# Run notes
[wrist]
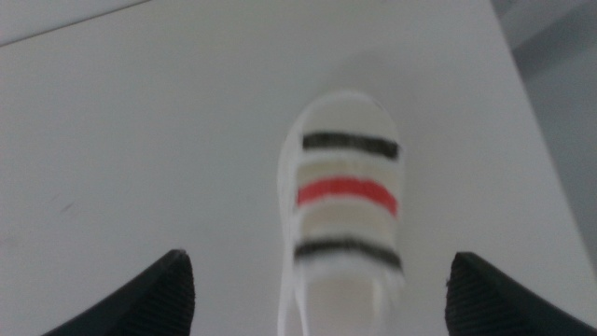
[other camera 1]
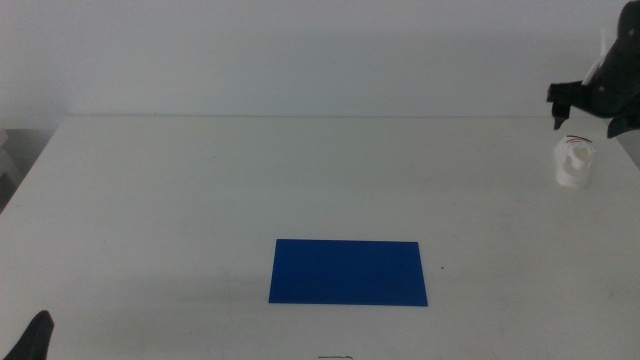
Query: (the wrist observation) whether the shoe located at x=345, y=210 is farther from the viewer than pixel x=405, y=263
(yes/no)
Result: No
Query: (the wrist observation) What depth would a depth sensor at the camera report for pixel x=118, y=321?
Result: 7.8 cm
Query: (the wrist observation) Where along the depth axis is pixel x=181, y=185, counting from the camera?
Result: 20.3 cm
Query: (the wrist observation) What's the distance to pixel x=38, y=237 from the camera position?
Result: 19.9 cm
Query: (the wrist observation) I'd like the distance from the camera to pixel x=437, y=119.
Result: 20.9 cm
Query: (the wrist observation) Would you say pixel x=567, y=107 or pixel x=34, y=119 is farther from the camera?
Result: Pixel x=567, y=107
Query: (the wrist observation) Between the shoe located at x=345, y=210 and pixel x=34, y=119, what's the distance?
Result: 15.7 cm
